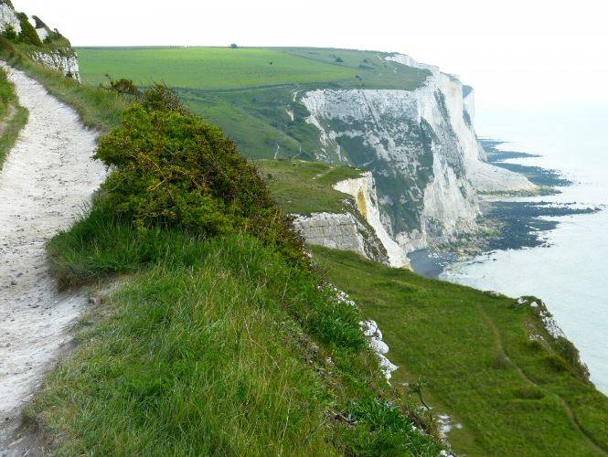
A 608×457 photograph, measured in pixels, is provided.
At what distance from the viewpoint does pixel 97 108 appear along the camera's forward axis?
2448 centimetres

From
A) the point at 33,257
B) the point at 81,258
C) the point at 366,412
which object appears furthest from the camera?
the point at 33,257

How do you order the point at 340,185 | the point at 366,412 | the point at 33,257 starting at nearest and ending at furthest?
the point at 366,412
the point at 33,257
the point at 340,185

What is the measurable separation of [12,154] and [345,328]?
15.2m

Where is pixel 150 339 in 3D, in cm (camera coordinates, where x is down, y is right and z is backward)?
(140, -194, -633)

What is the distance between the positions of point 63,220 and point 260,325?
25.6 feet

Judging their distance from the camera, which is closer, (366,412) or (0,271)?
(366,412)

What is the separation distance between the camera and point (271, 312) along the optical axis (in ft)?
25.9

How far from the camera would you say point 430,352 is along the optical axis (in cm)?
2762

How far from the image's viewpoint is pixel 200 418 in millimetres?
4988

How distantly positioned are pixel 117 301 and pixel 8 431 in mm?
2431

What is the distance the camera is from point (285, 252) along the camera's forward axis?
1043cm

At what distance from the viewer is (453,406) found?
23.7m

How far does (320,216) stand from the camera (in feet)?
154

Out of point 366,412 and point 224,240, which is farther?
point 224,240

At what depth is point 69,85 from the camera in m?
32.9

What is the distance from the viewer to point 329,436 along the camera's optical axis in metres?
5.97

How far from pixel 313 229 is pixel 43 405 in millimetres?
41122

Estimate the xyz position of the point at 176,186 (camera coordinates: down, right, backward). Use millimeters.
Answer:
(-821, -2509, -9898)

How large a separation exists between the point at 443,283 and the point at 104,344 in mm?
35504

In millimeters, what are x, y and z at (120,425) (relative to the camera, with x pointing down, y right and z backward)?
(1896, -1768, -4824)

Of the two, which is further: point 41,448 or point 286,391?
point 286,391

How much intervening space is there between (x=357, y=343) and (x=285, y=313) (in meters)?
2.14
